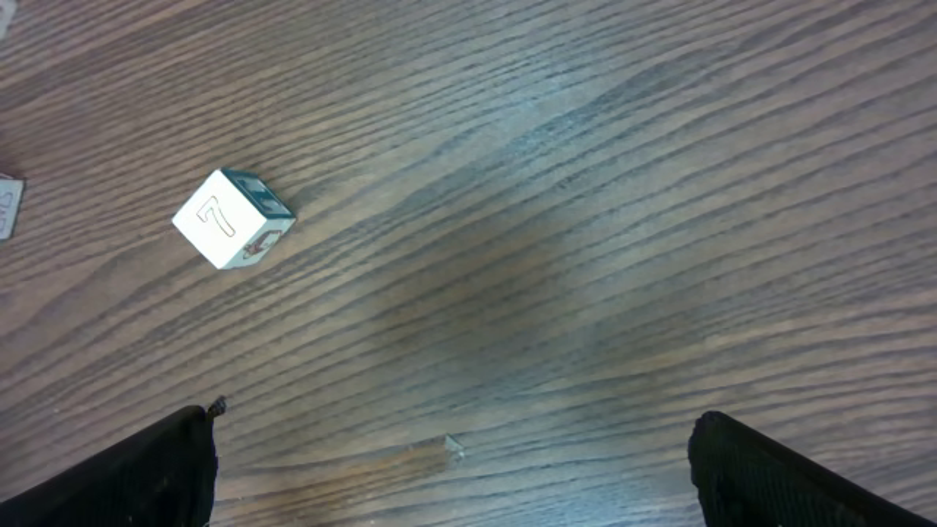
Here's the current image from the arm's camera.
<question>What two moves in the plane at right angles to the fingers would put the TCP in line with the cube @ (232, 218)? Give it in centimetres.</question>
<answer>Left: 9.3 cm, up: 0.8 cm.</answer>
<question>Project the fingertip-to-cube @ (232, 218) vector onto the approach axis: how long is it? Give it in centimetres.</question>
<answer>10.6 cm.</answer>
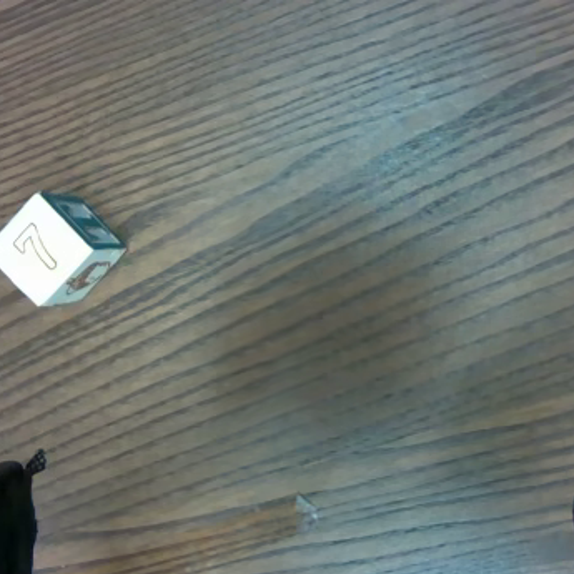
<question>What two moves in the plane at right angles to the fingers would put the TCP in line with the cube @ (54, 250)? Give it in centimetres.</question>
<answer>Left: 9.3 cm, up: 0.8 cm.</answer>
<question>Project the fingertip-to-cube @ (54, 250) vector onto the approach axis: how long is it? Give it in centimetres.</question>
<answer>10.6 cm.</answer>
